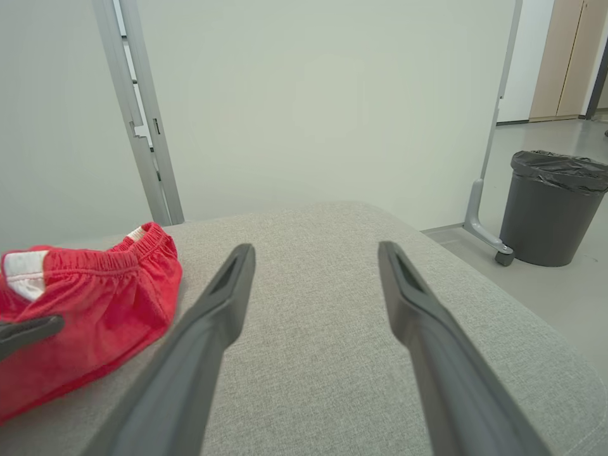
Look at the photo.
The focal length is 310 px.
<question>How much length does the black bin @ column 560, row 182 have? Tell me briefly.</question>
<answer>About 0.349 m, I think.</answer>
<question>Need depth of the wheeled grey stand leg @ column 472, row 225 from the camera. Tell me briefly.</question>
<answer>Roughly 1.119 m.</answer>
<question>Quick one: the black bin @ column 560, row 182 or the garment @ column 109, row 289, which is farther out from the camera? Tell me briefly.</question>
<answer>The black bin lies farther out.</answer>
